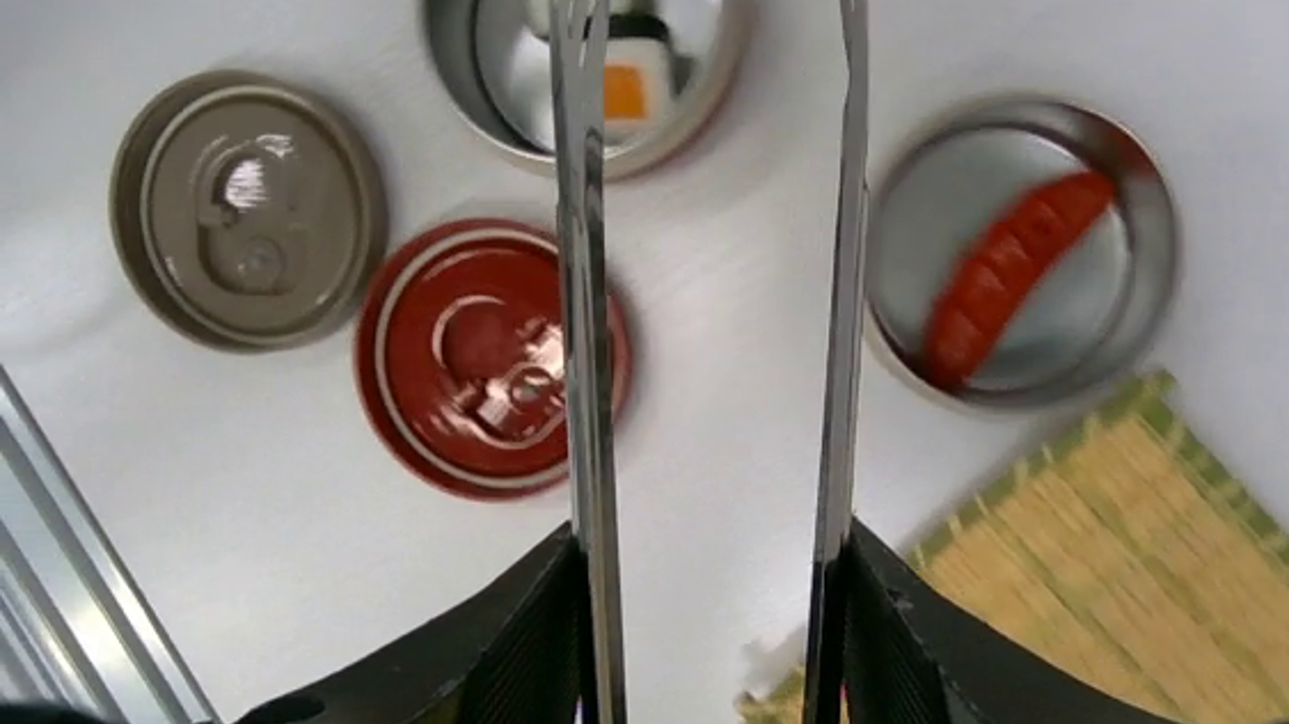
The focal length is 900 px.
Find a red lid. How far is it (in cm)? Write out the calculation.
Location: (461, 335)
Opposite edges: (456, 223), (464, 493)
Span in pixels = sqrt((464 - 456)**2 + (493 - 223)**2) = 270 px
Real span ~ 11.4 cm
Distance = focal length * real span / span in pixels = 900 * 11.4 / 270 = 38.0 cm
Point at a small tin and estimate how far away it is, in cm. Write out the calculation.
Location: (246, 189)
Opposite edges: (115, 170), (380, 258)
Span in pixels = sqrt((380 - 115)**2 + (258 - 170)**2) = 279 px
Real span ~ 12.0 cm
Distance = focal length * real span / span in pixels = 900 * 12.0 / 279 = 38.7 cm
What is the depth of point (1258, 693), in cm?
36.3
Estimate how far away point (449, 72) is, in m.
0.330
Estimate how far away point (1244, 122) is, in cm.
33.9
